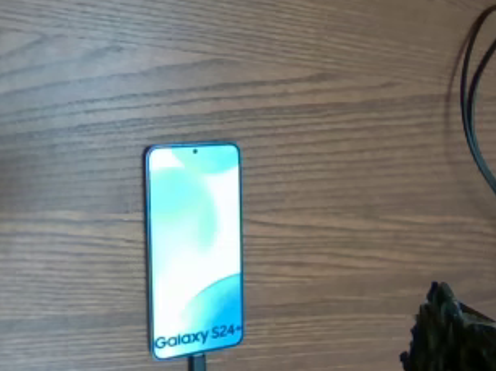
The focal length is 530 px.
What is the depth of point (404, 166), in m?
0.47
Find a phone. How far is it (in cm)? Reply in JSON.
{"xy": [195, 221], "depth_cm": 39.3}
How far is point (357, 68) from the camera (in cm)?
45.4
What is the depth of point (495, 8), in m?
0.51
